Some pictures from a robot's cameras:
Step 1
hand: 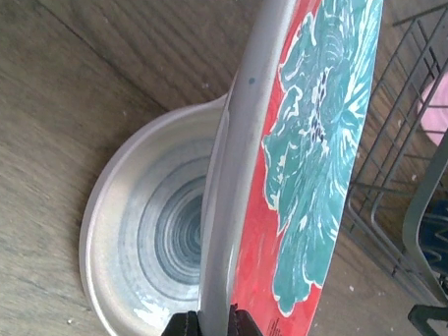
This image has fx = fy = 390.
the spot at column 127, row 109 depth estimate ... 0.241 m
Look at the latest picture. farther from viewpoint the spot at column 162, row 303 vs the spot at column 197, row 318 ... the spot at column 162, row 303
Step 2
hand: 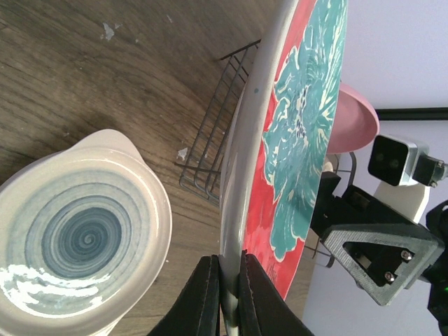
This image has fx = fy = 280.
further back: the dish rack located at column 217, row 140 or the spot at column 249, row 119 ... the dish rack located at column 217, row 140
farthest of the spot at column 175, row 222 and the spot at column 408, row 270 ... the spot at column 175, row 222
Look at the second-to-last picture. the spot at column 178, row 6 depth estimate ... 0.252 m
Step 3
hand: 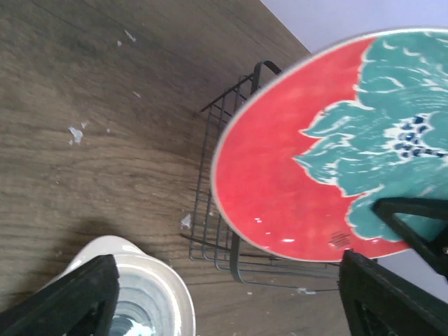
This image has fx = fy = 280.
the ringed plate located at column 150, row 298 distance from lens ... 0.295 m
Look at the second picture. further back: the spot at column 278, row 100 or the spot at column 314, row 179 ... the spot at column 314, row 179
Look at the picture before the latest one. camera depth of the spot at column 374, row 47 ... 0.663 m
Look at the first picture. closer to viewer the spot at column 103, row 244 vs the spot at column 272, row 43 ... the spot at column 272, row 43
